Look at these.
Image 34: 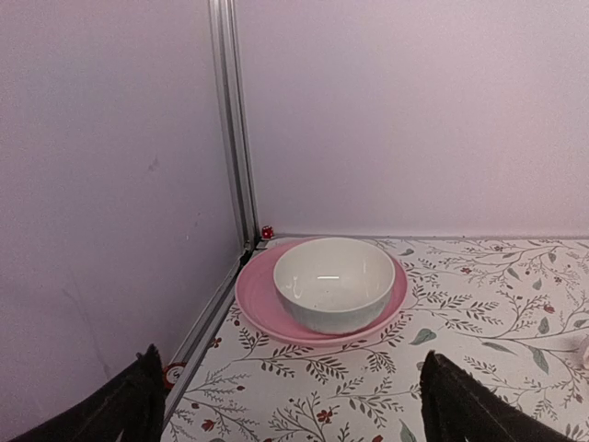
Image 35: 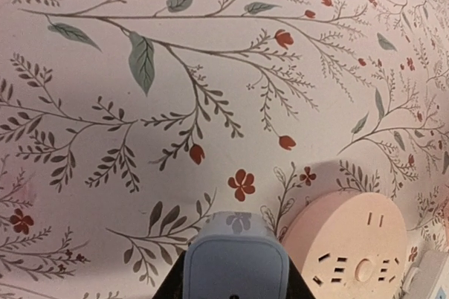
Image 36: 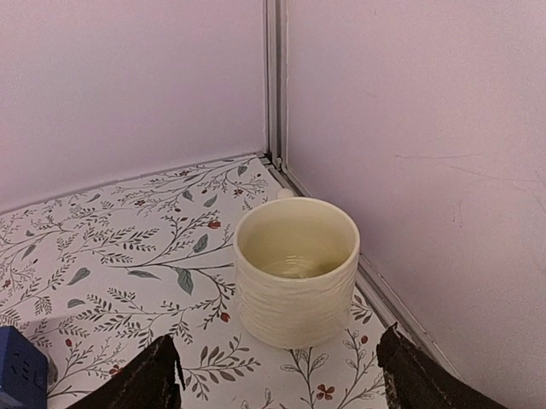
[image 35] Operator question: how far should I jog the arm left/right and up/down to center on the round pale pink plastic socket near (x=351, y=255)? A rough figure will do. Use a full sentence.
For a straight-on approach to the round pale pink plastic socket near (x=351, y=255), shift the end effector 7cm to the right and 3cm down.
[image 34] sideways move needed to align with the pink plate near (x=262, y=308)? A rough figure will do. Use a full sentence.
The arm's lateral step to align the jaws with the pink plate near (x=262, y=308) is 3cm to the left.
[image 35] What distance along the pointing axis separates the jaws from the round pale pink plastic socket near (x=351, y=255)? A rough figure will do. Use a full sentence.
Depth-wise, along the approach, the round pale pink plastic socket near (x=351, y=255) lies in front of the fingers by 2cm.
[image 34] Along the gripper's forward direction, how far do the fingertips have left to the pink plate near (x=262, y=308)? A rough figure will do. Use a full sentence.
The approach depth from the fingertips to the pink plate near (x=262, y=308) is about 19cm.
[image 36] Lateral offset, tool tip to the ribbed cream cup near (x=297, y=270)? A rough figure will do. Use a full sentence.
The horizontal offset in the image from the tool tip to the ribbed cream cup near (x=297, y=270) is 2cm to the right.
